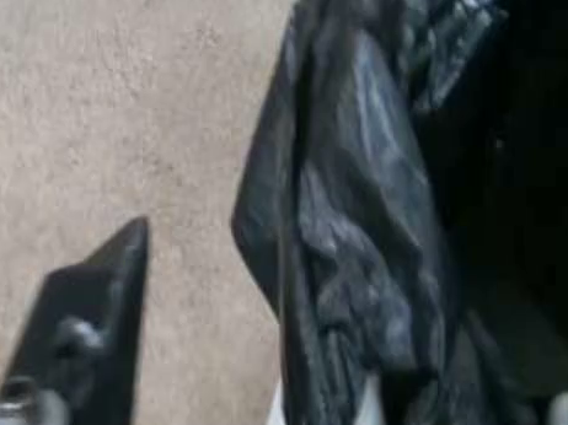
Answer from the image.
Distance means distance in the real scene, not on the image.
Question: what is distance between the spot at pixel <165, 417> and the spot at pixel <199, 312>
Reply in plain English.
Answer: Approximately 4.7 centimeters.

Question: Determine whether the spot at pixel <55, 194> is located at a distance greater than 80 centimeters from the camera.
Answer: no

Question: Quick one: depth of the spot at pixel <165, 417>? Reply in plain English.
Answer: Maybe 29.5 centimeters.

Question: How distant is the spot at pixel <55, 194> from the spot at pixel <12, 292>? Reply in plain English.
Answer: Estimated: 4.9 centimeters.

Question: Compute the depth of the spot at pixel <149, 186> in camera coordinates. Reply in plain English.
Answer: Somewhere near 34.2 centimeters.

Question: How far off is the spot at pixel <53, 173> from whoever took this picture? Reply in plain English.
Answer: Around 33.2 centimeters.

